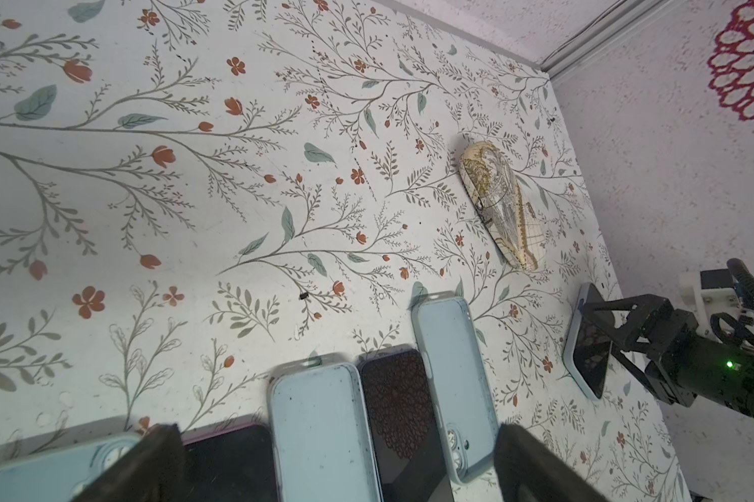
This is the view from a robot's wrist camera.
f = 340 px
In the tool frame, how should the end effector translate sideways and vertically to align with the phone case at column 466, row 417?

Right: 11.3 centimetres, down: 18.3 centimetres

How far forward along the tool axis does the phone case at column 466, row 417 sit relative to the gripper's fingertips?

Approx. 15.1 centimetres

